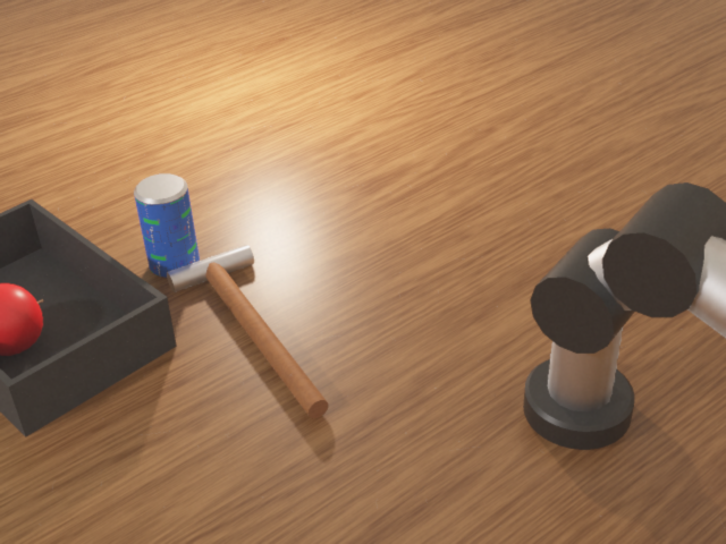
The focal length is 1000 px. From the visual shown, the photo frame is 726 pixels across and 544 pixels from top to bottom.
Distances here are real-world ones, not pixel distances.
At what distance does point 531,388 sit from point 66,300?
58.9 cm

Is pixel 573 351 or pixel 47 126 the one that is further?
pixel 47 126

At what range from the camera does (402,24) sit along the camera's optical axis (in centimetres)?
188.8

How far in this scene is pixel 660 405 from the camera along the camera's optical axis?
108.4 centimetres

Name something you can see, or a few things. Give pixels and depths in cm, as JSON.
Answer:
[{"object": "can", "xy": [166, 222], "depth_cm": 123.2}, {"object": "hammer", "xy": [251, 321], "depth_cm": 117.9}]

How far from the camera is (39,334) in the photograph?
3.834 feet

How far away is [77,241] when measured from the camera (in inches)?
48.86

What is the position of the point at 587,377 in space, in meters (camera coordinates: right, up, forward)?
(0.224, -0.106, 1.003)

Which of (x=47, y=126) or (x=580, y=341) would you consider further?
(x=47, y=126)

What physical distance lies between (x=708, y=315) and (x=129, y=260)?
2.513 feet

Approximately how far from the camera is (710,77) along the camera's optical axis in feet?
5.503

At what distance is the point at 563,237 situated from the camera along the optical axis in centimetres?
133.3

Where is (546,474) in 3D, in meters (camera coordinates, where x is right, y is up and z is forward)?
(0.185, -0.204, 1.013)

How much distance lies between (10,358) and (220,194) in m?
0.402

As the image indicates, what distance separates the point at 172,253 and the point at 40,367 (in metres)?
0.263

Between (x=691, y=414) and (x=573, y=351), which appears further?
(x=691, y=414)

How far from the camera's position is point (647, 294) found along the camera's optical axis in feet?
2.883

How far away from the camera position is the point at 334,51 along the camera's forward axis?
71.05 inches
